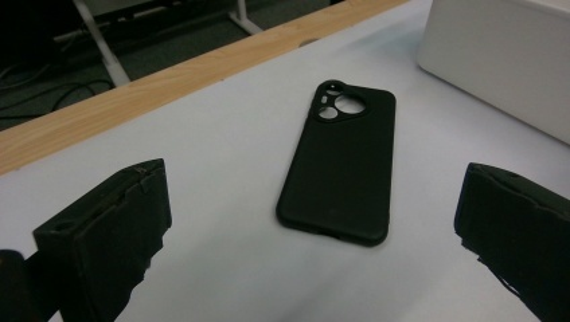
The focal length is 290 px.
Can you estimate how wide the black phone case actually is? No need to be exact. Reply in plain English. Answer: 8 cm or so.
